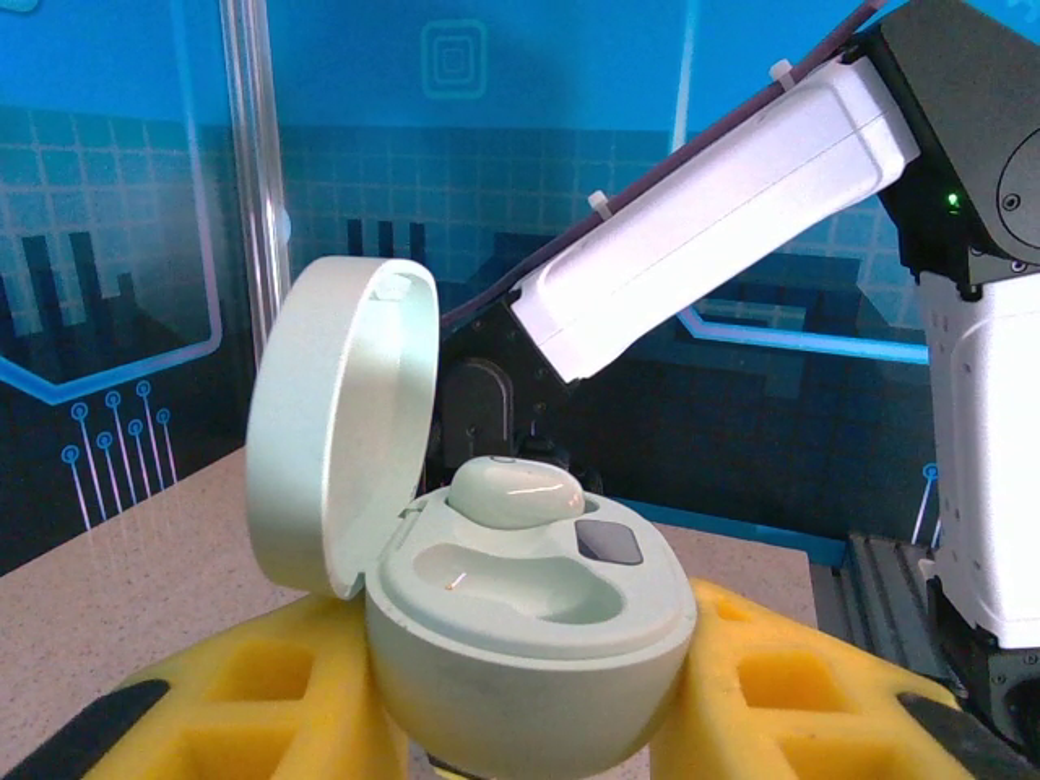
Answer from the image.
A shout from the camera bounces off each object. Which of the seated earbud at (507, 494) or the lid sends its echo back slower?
The seated earbud.
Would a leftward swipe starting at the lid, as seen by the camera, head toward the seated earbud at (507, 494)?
No.
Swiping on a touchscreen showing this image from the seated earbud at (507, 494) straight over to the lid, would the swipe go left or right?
Left.
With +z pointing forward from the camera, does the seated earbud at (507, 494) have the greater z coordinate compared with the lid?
Yes.
